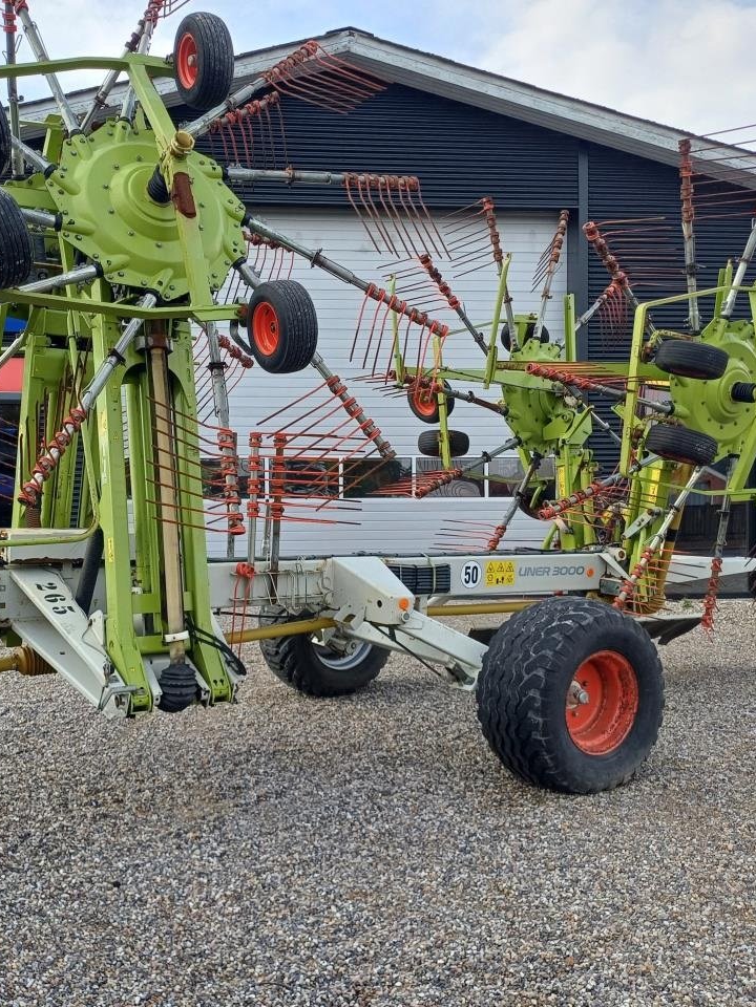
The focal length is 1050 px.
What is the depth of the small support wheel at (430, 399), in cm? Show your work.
Opposite edges: (407, 400), (454, 400)
Real span: about 31.7 cm
Apparent span = 454 - 407 = 47 px
Distance = focal length * real span / apparent span = 1050 * 31.7 / 47 = 708.2 cm
